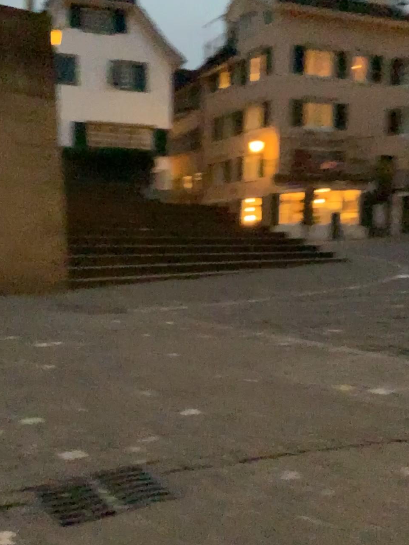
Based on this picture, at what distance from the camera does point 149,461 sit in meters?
2.83

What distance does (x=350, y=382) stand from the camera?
4.16 metres

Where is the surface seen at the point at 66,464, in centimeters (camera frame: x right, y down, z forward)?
(-57, 80, 278)

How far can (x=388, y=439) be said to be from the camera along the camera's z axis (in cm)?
306

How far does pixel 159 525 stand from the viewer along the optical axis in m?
2.18

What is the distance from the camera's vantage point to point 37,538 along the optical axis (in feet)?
6.84

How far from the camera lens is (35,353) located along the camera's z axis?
4.69 metres

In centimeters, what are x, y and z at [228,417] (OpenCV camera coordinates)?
(13, 74, 345)

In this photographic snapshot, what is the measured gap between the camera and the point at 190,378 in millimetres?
4179

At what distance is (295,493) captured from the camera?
2.42 metres

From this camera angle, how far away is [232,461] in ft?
9.20
